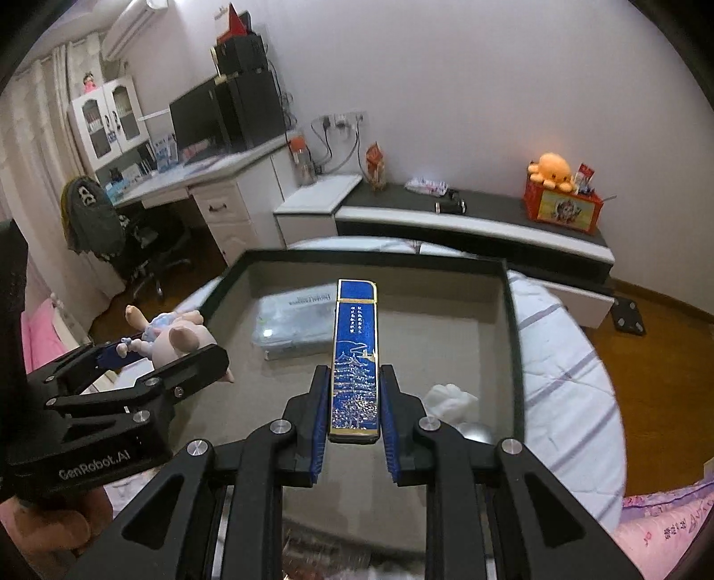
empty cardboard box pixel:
can't see any empty cardboard box
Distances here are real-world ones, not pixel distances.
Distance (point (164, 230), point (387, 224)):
1502 millimetres
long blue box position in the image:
(356, 357)
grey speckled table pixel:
not in this picture
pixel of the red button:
no red button visible
